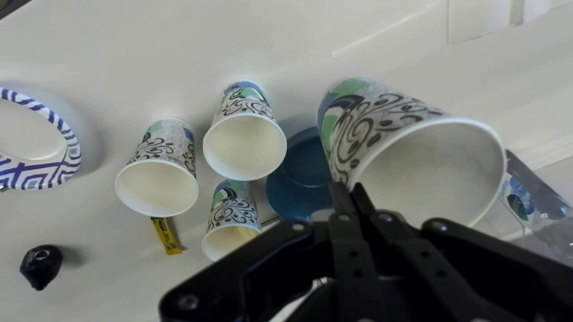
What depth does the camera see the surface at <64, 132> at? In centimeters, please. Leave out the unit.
40.5
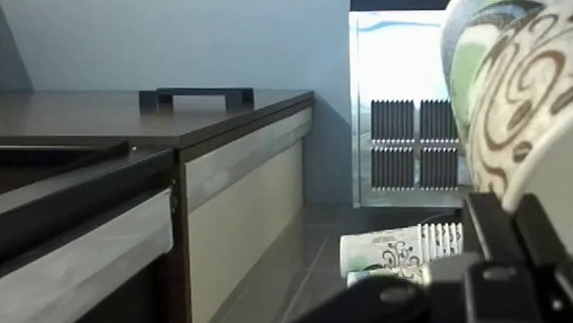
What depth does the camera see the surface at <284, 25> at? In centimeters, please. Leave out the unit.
227.6
